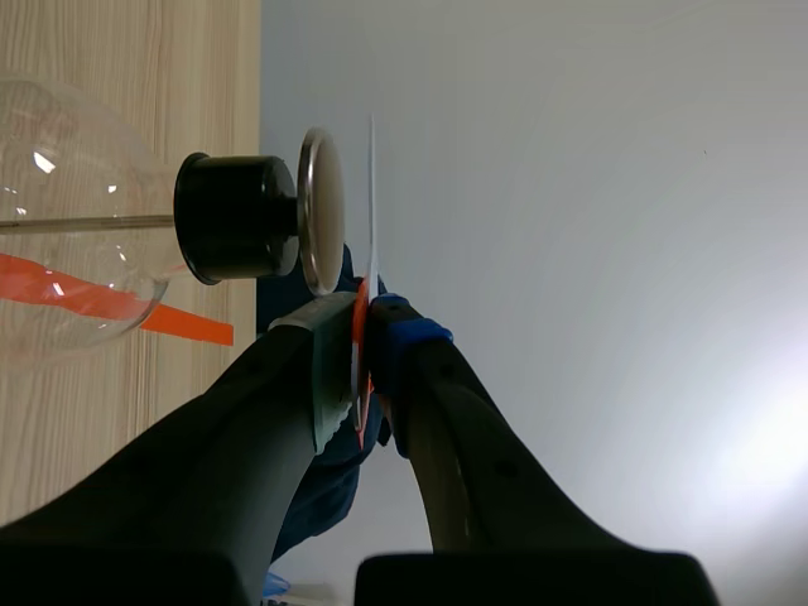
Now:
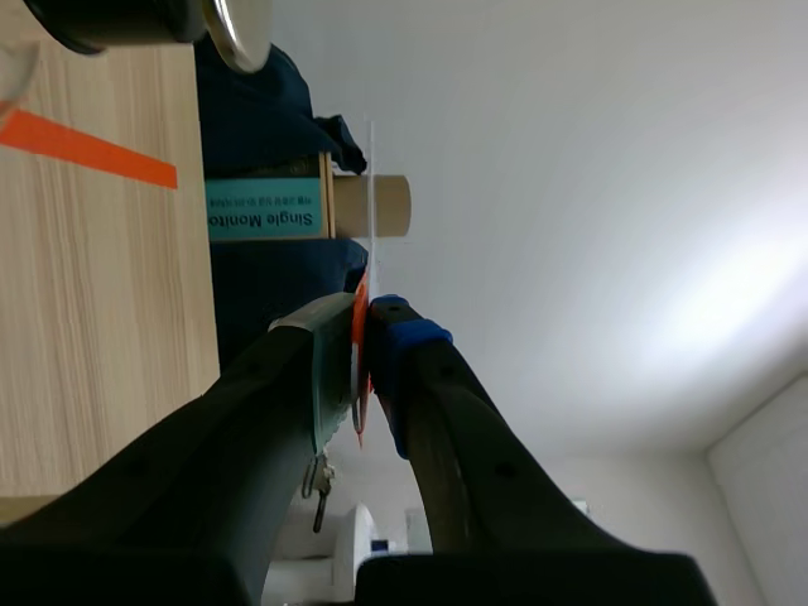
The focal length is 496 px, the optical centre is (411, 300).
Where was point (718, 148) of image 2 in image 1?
[740, 292]
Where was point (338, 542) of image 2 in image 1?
out of view
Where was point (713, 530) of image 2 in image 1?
out of view
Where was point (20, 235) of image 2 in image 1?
[106, 394]
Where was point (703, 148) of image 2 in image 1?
[725, 293]
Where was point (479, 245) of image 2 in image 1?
[511, 389]
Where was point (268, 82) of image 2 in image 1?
hidden
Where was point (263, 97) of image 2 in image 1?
hidden
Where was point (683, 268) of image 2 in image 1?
[725, 411]
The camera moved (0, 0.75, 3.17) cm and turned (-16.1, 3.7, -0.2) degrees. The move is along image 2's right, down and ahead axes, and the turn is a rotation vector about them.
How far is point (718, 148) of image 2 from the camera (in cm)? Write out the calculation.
In image 1: (740, 292)
Lens distortion: small
With the camera's turn undone = (740, 292) rotated by (16.1, -3.7, 0.2) degrees = (709, 153)
Shift in x = 709 - 718 = -9 px, too small to triangulate
Depth by eye ~ 104.4 cm
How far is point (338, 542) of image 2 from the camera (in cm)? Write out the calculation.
In image 1: out of view, so can't triangulate
Depth by eye ~ 202.6 cm
